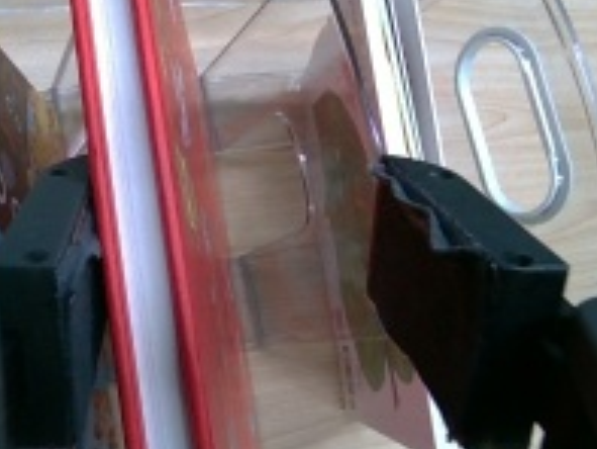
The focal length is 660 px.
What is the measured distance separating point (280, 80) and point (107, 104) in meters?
0.274

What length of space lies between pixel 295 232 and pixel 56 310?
0.936 ft

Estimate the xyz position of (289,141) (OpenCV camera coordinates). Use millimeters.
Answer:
(-6, -46, 365)

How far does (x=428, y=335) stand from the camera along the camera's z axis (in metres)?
0.094

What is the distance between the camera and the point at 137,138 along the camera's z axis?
0.277 ft

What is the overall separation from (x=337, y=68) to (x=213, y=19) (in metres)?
0.104

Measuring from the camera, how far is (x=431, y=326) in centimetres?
9.3

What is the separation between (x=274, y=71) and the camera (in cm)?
33.2

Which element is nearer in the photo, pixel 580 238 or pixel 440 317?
pixel 440 317

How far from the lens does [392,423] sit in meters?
0.280

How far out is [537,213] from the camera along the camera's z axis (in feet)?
0.918

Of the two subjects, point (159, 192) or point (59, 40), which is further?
point (59, 40)

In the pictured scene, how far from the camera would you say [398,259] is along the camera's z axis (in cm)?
10.1

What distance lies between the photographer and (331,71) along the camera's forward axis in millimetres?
275

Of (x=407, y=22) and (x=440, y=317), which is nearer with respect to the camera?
(x=440, y=317)

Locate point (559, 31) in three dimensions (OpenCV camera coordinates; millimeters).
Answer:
(95, -72, 261)

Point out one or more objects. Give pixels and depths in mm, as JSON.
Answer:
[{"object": "red book", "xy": [143, 138], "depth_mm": 85}, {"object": "holder", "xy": [537, 107], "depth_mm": 269}]
